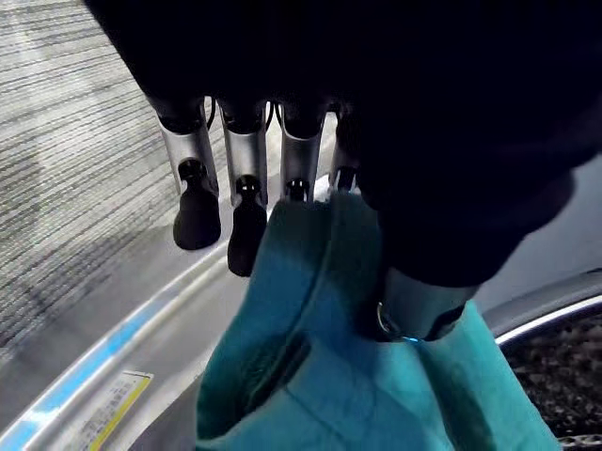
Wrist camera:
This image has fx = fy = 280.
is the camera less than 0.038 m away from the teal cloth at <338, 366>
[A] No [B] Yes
[A]
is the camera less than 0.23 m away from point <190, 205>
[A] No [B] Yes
[B]
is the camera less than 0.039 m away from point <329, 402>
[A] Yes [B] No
[B]
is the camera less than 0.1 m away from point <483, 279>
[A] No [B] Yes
[B]
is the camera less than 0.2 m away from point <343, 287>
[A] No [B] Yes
[B]
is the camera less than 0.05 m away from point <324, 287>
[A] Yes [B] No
[B]
